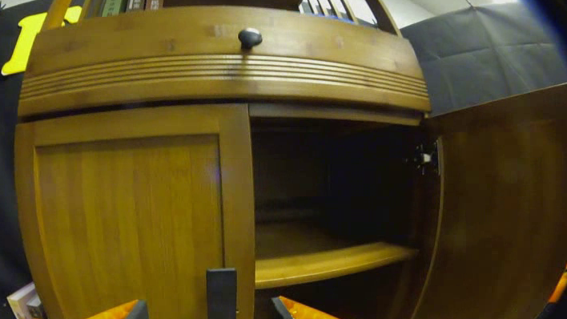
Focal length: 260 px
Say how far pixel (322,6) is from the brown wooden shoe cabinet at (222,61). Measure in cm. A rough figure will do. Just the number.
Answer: 53
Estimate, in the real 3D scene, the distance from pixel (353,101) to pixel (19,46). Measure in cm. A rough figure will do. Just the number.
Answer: 98
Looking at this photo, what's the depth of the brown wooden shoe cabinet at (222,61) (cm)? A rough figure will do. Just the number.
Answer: 24
